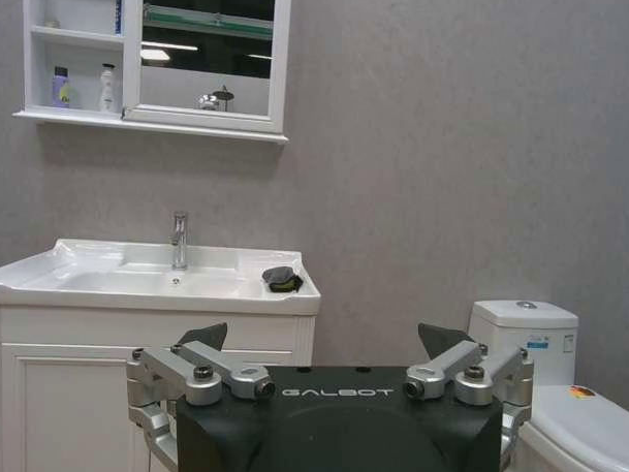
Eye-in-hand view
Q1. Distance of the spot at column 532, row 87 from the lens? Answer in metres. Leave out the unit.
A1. 1.49

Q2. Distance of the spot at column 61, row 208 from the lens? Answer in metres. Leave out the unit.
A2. 1.29

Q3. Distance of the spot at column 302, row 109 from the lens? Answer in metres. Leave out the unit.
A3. 1.38

